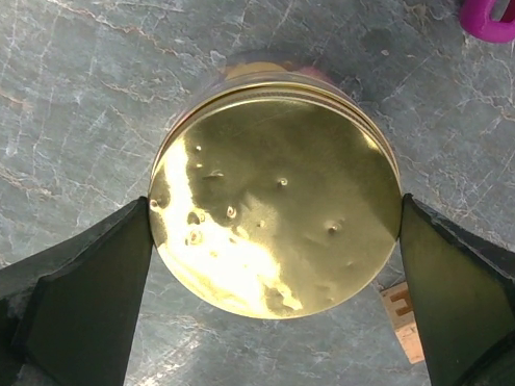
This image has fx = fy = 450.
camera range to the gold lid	141 millimetres.
